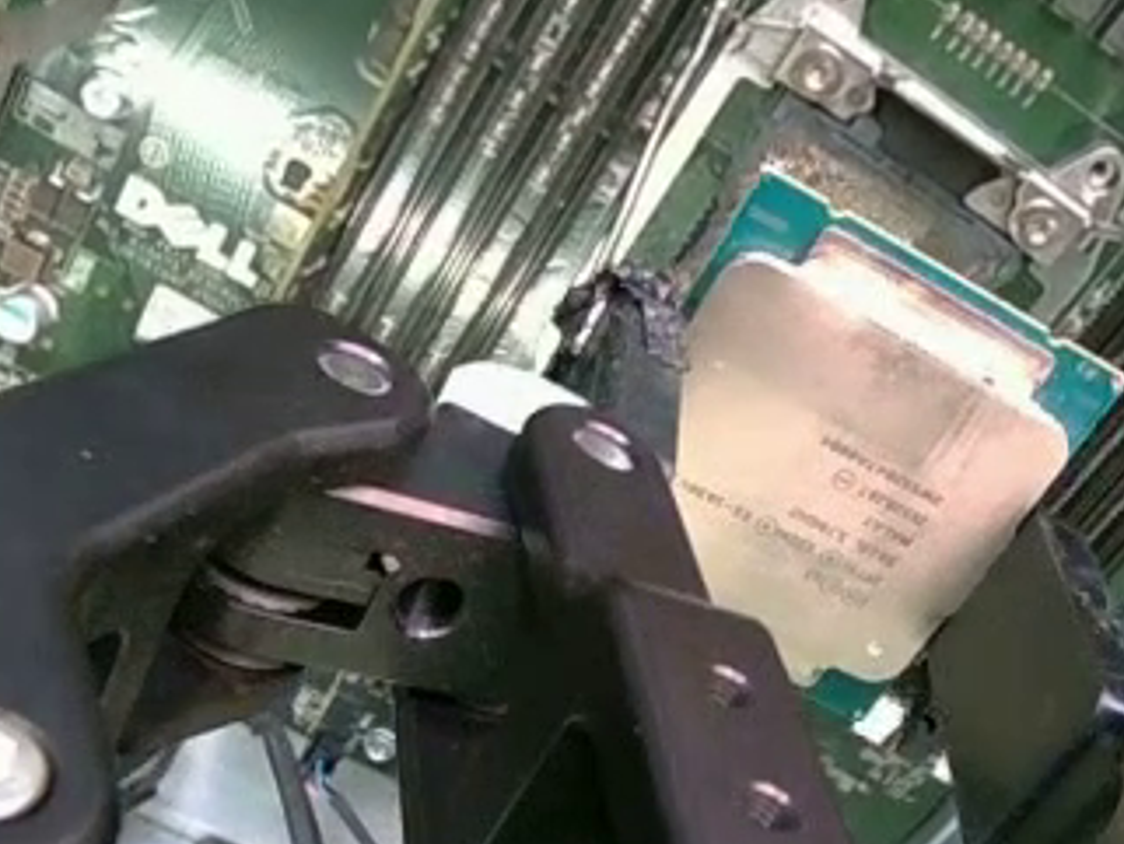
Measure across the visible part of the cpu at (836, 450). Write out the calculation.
Physical size ≈ 4.2 cm
Opposite edges: (684, 357), (1000, 551)
Apparent size = √((1000 - 684)² + (551 - 357)²) = 371 px
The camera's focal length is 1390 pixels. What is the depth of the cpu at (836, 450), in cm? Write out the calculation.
Distance = focal length × physical size / apparent size = 1390 × 4.2 / 371 = 15.7 cm
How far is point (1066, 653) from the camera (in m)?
0.14
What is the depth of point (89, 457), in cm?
8.4
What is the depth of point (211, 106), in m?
0.24
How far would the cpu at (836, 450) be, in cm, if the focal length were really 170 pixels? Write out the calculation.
Distance = focal length × physical size / apparent size = 170 × 4.2 / 371 = 1.9 cm
